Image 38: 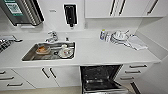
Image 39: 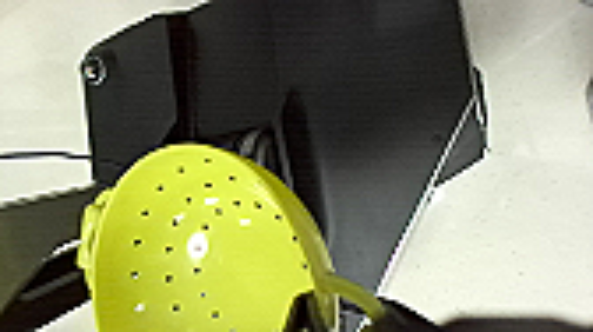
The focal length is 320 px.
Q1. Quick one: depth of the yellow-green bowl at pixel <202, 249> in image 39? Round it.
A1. The camera is 18 centimeters from the yellow-green bowl at pixel <202, 249> in image 39.

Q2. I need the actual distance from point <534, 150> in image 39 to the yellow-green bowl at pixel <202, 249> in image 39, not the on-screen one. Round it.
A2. Roughly 65 centimeters.

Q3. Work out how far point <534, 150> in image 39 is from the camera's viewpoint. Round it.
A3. It's about 60 centimeters away.

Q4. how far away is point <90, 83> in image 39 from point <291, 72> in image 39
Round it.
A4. Looks like 42 centimeters.

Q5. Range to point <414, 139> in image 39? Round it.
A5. 38 centimeters or so.

